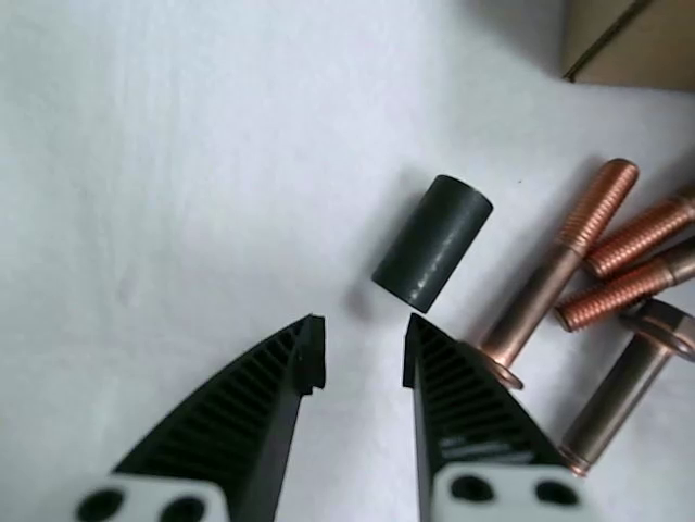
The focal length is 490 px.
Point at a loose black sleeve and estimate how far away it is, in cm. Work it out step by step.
Location: (432, 244)
Opposite edges: (396, 297), (469, 185)
Size in pixels = sqrt((469 - 396)^2 + (297 - 185)^2) = 134 px
Actual size ≈ 3.5 cm
Distance = focal length * actual size / size in pixels = 490 * 3.5 / 134 = 12.8 cm
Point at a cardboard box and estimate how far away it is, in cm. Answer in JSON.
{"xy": [630, 45], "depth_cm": 11.7}
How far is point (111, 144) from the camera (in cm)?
15.4
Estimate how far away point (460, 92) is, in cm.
14.9
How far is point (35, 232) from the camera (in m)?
0.154
